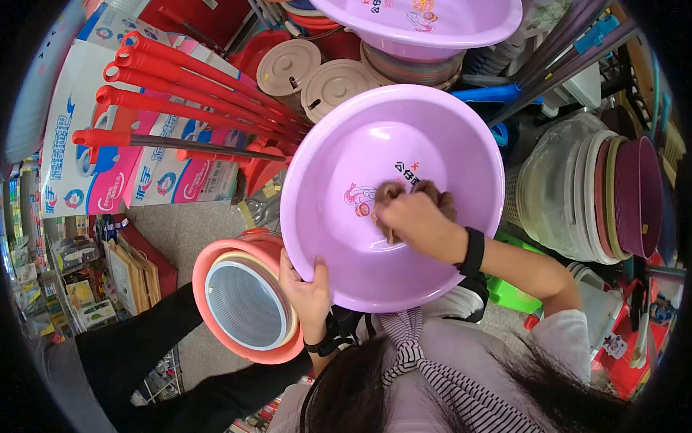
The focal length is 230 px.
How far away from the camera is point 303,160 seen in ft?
0.766

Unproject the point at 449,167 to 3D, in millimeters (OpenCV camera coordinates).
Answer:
(183, -86, 368)

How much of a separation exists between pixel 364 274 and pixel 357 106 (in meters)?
0.260

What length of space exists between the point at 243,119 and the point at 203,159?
0.846ft

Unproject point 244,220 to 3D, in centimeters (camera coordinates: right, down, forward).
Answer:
(-41.0, 1.7, 85.9)

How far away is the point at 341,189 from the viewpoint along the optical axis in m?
0.373

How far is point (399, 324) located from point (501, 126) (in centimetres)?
72.5

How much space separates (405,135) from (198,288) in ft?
2.019

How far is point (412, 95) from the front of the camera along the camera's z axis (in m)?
0.218

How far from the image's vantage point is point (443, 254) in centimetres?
26.5

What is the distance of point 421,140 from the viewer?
35.1 centimetres

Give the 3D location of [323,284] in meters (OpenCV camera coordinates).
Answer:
(-0.028, 0.087, 0.281)

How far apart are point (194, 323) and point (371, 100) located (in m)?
0.803

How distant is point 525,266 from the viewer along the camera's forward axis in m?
0.231

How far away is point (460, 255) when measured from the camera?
0.254m

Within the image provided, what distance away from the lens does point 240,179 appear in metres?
0.900

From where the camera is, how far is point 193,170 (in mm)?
587
